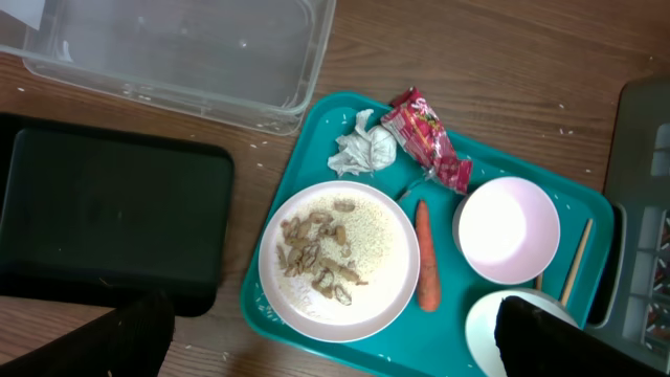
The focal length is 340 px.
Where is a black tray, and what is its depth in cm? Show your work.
Pixel: (117, 195)
Edge pixels: (98, 304), (118, 132)
Size in pixels = sqrt((118 - 98)**2 + (304 - 132)**2) = 173 px
Physical size ~ 19.8 cm
Depth = focal length * physical size / size in pixels = 340 * 19.8 / 173 = 38.9 cm
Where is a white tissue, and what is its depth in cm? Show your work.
Pixel: (366, 155)
Edge pixels: (345, 172), (383, 128)
Size in pixels = sqrt((383 - 345)**2 + (172 - 128)**2) = 58 px
Physical size ~ 6.6 cm
Depth = focal length * physical size / size in pixels = 340 * 6.6 / 58 = 38.7 cm
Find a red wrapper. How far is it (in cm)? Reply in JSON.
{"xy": [412, 124], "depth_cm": 38.9}
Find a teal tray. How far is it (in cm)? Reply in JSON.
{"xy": [420, 347], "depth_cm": 41.8}
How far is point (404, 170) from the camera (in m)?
0.417
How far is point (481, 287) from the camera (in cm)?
42.4
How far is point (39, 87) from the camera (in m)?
0.386
